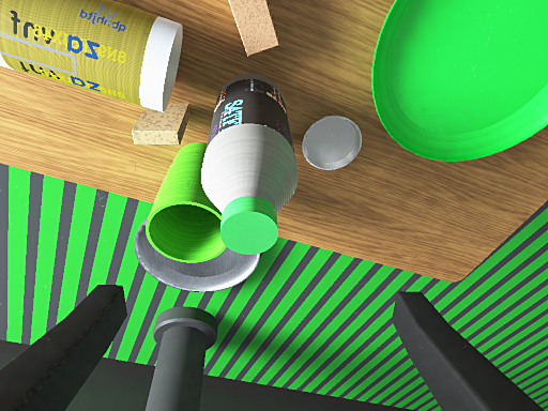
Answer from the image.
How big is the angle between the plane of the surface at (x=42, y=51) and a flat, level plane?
6 degrees.
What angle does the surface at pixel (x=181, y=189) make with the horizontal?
89 degrees.
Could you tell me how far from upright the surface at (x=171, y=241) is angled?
1 degree.
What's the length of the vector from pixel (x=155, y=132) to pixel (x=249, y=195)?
5 inches.
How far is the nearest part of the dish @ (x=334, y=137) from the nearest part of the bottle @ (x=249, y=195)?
1 inch.
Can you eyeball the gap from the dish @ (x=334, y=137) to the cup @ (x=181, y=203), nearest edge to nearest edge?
3 inches.
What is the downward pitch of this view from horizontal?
52 degrees.
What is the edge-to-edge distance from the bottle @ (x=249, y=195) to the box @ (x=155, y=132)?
1 inch.
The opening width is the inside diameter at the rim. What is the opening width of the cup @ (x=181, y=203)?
2 inches.
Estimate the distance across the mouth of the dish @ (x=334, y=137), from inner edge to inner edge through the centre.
2 inches.
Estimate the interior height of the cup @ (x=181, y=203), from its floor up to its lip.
4 inches.
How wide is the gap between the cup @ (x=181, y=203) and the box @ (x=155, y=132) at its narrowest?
1 inch.
